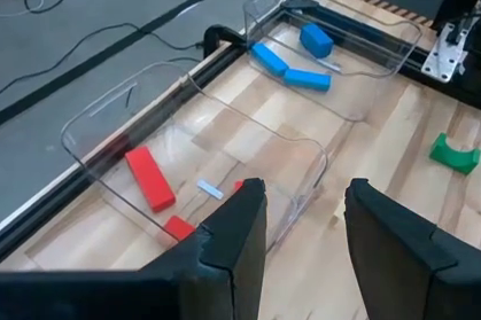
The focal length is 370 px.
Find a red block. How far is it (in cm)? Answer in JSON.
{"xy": [153, 185], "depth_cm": 45.3}
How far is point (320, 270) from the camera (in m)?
0.42
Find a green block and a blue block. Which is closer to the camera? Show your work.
Green block: pixel (462, 161), depth ~ 53.0 cm
Blue block: pixel (317, 41), depth ~ 65.4 cm
Depths: 53.0 < 65.4
Answer: green block
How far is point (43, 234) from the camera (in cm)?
41.8
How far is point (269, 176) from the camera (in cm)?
50.1
